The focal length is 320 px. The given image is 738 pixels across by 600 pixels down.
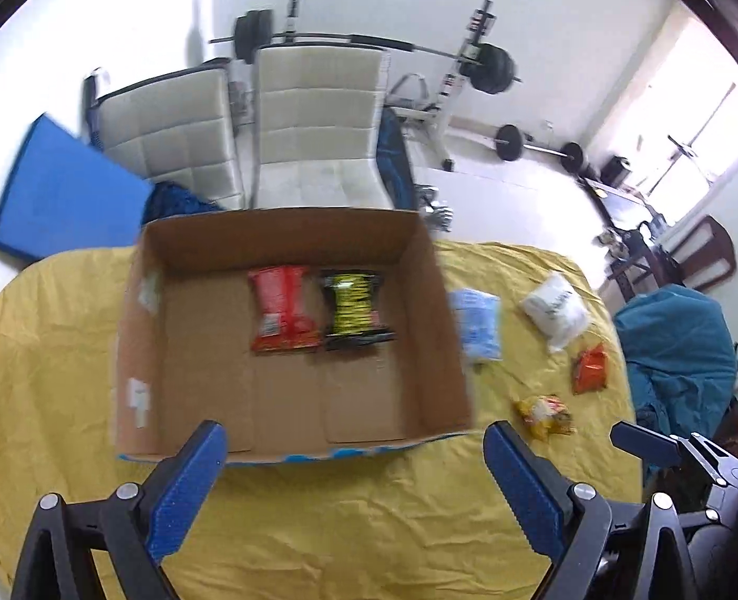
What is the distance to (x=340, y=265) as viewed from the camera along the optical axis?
1.449 ft

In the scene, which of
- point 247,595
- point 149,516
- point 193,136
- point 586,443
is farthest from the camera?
point 193,136

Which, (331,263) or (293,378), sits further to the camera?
(331,263)

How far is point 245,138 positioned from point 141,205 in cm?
105.5

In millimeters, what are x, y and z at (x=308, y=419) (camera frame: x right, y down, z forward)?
(-68, 135, 347)

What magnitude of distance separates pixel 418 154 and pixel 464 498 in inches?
78.14

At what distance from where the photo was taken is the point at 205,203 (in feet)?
2.711

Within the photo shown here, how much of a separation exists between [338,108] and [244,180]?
381 mm

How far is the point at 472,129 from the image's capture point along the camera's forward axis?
90.09 inches

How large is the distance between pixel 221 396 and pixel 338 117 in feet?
3.004

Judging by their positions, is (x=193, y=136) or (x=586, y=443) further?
(x=193, y=136)

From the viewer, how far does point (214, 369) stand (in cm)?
34.7

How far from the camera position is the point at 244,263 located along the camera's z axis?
40.2 centimetres

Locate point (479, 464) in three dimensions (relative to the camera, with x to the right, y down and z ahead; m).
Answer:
(0.146, 0.206, 0.365)

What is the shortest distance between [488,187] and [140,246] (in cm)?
205.1

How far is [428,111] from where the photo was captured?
6.565 feet

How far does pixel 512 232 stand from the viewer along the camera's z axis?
1781mm

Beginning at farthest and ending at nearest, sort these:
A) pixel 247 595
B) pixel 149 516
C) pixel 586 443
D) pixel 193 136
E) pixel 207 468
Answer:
pixel 193 136 > pixel 586 443 > pixel 247 595 > pixel 207 468 > pixel 149 516

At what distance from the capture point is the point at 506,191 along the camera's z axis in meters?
1.986

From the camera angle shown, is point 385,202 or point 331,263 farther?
point 385,202

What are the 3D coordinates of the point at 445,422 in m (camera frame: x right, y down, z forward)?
(0.084, 0.129, 0.327)

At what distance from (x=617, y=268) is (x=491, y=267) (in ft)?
6.978

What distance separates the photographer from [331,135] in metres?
0.976
